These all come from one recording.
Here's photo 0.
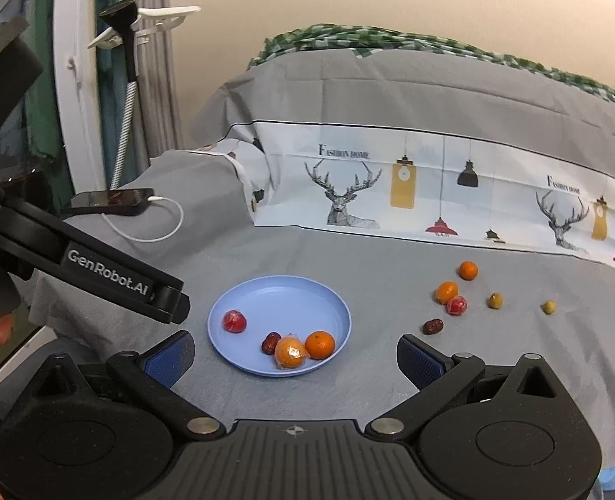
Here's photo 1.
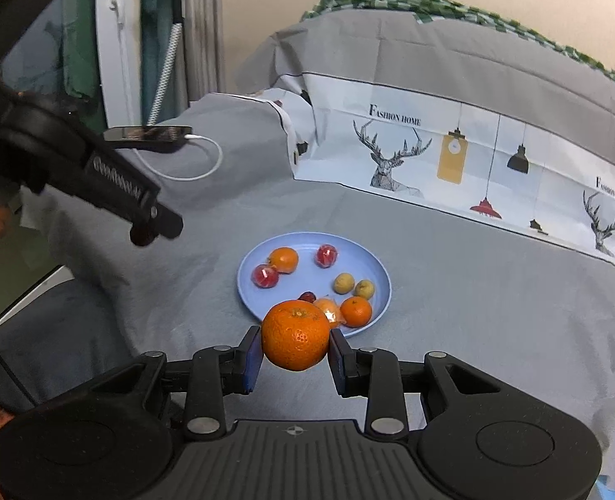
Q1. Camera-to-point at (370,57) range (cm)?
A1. roughly 65.3 cm

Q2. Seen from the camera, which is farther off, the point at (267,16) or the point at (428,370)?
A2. the point at (267,16)

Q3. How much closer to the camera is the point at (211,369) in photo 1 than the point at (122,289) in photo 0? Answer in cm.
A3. 2.9 cm

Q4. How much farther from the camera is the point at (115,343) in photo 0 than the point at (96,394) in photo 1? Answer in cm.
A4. 24.3 cm

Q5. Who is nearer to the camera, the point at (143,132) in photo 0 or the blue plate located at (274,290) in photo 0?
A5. the blue plate located at (274,290) in photo 0

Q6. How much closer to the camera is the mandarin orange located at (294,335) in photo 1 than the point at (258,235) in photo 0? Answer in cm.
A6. 54.3 cm

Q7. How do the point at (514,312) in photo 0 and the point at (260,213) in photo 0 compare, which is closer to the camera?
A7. the point at (514,312) in photo 0

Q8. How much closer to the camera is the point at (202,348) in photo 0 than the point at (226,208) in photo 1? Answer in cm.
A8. 10.6 cm

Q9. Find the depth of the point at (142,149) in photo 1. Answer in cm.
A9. roughly 38.8 cm

